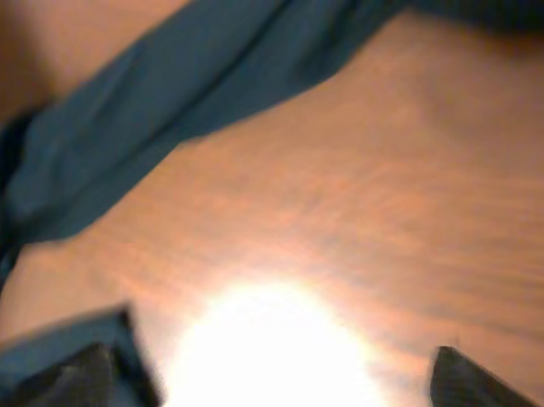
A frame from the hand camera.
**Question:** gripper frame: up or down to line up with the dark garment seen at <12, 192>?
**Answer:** Move down.

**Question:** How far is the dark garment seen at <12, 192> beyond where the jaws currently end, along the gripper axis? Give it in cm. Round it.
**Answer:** Something like 22 centimeters.

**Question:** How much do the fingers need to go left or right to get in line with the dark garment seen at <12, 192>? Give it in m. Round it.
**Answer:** Roughly 0.20 meters left.

